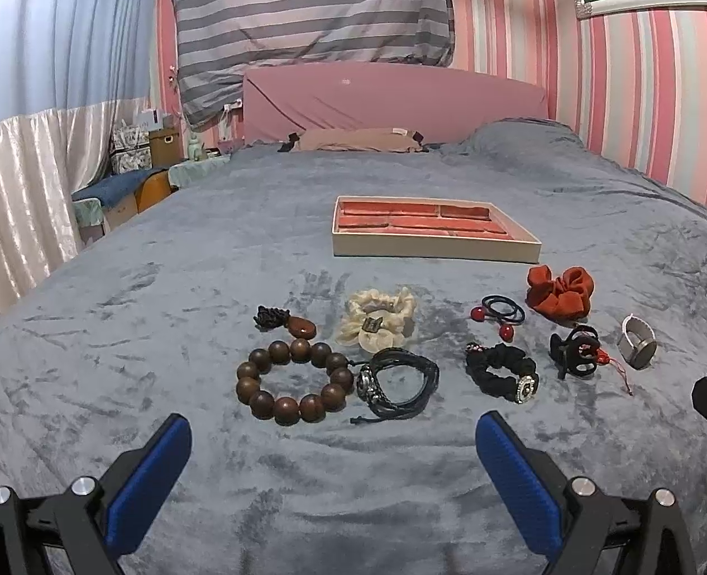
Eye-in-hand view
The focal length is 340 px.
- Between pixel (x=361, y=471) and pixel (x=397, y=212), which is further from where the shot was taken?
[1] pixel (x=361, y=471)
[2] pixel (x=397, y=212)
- [2]
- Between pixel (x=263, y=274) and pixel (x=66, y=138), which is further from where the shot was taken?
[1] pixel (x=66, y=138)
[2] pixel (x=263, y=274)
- [1]
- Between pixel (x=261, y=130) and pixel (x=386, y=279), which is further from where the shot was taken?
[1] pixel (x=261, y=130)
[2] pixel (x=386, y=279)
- [1]
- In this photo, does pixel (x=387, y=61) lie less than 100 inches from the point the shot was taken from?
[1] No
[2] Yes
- [2]
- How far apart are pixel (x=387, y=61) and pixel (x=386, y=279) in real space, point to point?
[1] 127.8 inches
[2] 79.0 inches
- [2]
